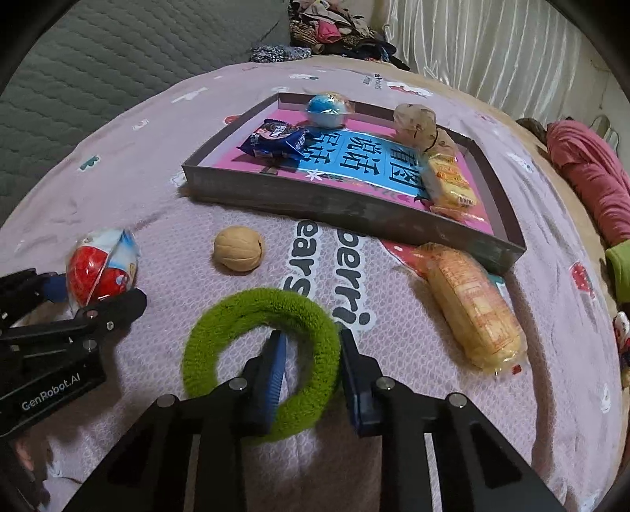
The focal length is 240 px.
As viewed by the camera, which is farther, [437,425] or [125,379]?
[125,379]

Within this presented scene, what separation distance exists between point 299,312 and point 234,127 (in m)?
0.234

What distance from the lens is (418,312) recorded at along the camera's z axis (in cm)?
13.5

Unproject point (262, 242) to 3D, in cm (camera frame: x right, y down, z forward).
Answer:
(-3.2, -2.1, 15.1)

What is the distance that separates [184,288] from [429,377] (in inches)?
6.02

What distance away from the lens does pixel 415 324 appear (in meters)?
0.130

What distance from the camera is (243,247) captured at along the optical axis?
142mm

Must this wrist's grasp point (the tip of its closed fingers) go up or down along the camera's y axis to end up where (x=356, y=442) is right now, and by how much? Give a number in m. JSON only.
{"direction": "down", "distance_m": 0.039}

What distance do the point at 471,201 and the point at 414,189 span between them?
0.062m

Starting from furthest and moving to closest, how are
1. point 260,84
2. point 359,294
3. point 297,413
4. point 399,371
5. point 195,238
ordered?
point 260,84 → point 195,238 → point 359,294 → point 399,371 → point 297,413

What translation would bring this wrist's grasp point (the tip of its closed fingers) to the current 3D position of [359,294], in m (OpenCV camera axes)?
(0.027, -0.025, 0.013)

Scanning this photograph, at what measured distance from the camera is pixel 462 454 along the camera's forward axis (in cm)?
4.2

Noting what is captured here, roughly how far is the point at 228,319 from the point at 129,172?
0.247 m

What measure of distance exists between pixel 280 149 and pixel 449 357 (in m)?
0.217

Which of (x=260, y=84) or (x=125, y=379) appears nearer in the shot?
(x=125, y=379)

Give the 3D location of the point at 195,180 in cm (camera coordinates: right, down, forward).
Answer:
(-10.0, -8.2, 17.8)

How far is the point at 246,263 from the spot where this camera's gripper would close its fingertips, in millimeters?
62

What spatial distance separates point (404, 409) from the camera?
0.064 metres

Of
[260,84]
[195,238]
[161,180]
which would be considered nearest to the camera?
[195,238]

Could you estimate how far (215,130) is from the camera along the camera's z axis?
0.268 m

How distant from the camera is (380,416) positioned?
6.8 cm

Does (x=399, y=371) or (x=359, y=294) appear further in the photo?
(x=359, y=294)

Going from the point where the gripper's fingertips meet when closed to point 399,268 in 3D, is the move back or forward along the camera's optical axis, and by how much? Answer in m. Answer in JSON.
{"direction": "forward", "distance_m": 0.028}

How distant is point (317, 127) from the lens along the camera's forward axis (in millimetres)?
273

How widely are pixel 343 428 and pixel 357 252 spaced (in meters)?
0.113

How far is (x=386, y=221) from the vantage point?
165 millimetres

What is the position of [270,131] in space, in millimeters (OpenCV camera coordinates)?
(-43, -146, 212)
